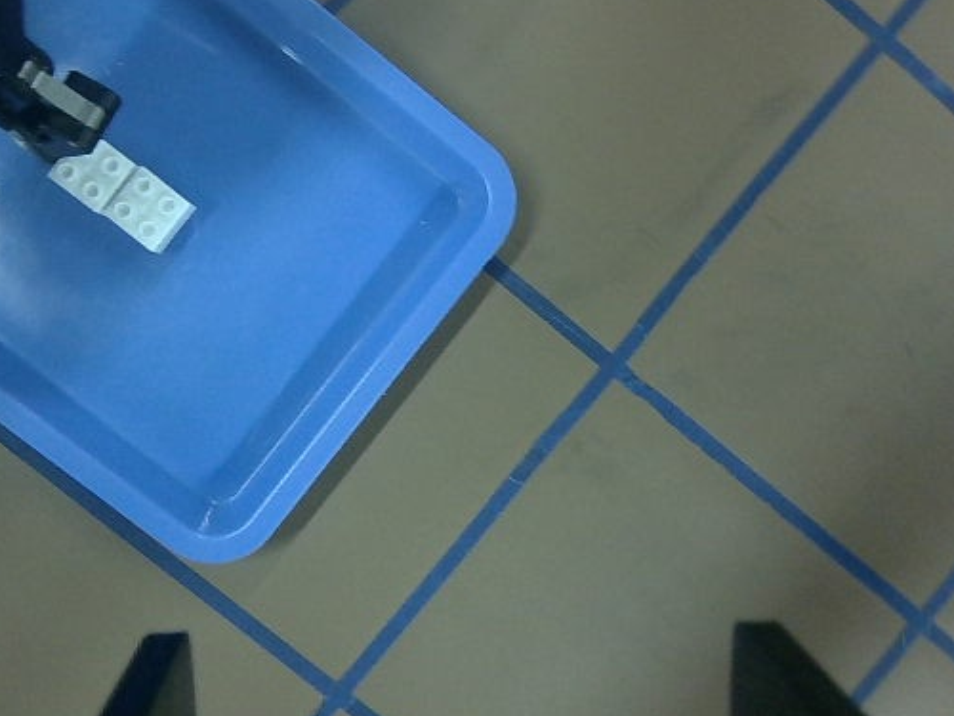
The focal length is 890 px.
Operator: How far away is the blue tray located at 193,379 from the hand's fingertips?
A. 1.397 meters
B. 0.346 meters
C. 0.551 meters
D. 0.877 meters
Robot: B
